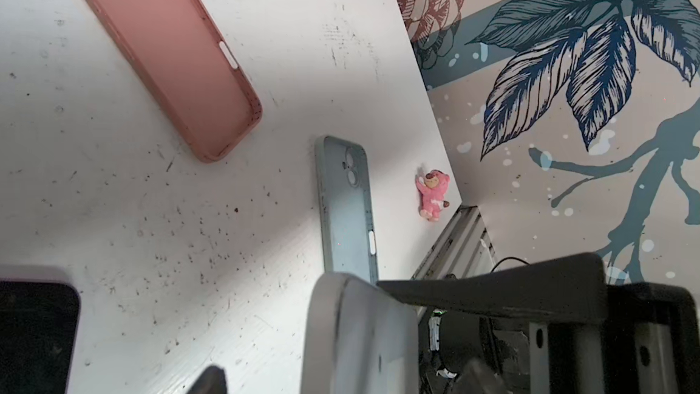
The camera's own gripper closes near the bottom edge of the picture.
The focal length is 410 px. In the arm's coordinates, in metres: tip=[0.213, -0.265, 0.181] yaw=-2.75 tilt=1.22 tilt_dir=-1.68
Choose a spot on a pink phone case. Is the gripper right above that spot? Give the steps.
Pink phone case: pixel (153, 13)
Spot straight below the gripper: (339, 385)
Offset right in the picture ≈ 0.002 m
Offset up in the picture ≈ 0.210 m
Picture right, in the arm's axes = (cos(yaw), sin(yaw)) = (cos(-2.75), sin(-2.75)) = (-0.924, -0.382)
Picture up, in the arm's axes = (-sin(yaw), cos(yaw)) = (0.382, -0.924)
Move = offset right · picture right + offset up · picture up = 0.002 · (-0.924, -0.382) + 0.210 · (0.382, -0.924) = (0.078, -0.195) m
New position = tip + move = (0.213, -0.265) + (0.078, -0.195) = (0.291, -0.460) m
Distance to move = √(0.078² + (-0.195)²) = 0.210 m
Lined up (within 0.02 m)? 0.210 ≥ 0.02, so no
